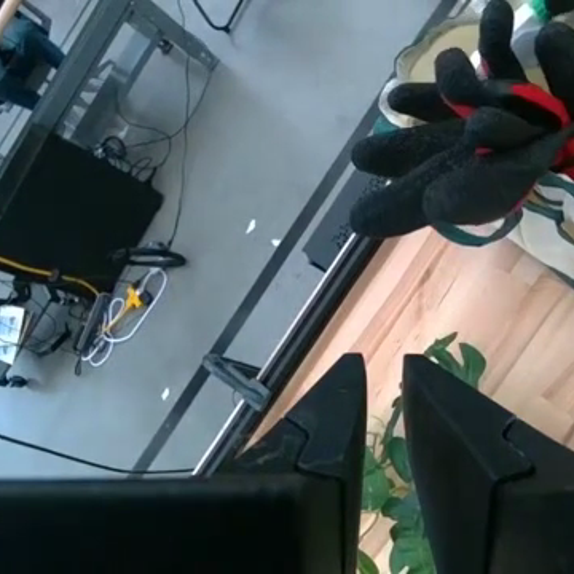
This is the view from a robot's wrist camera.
What offset, measured in the gripper's frame, separates the fingertips from the red-and-black glove @ (495, 129)? Answer in centimetres. Reply in plain English. Answer: In the tool frame, the red-and-black glove @ (495, 129) is offset from the fingertips by 6.9 cm right, 4.3 cm up and 18.1 cm forward.
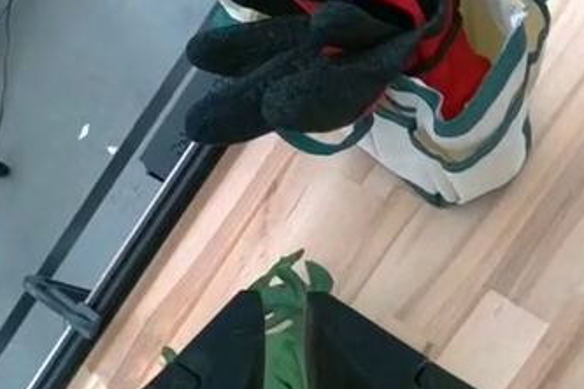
What offset, measured in the gripper's frame, separates the fingertips from the red-and-black glove @ (318, 23)? Answer in centimetres. Reply in plain English. Answer: In the tool frame, the red-and-black glove @ (318, 23) is offset from the fingertips by 2.9 cm right, 5.2 cm up and 19.1 cm forward.
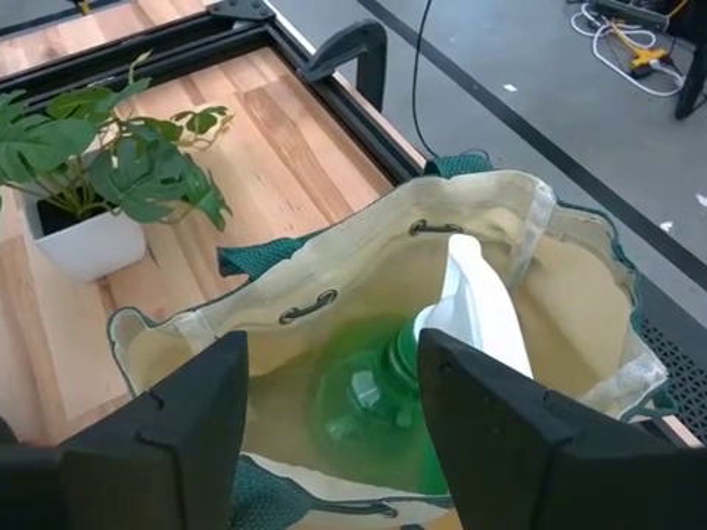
What offset, measured in the gripper's frame, separates the fingertips from the green spray bottle @ (376, 398)? Answer in centimetres. Reply in plain English. Answer: In the tool frame, the green spray bottle @ (376, 398) is offset from the fingertips by 3.1 cm right, 8.4 cm down and 9.8 cm forward.
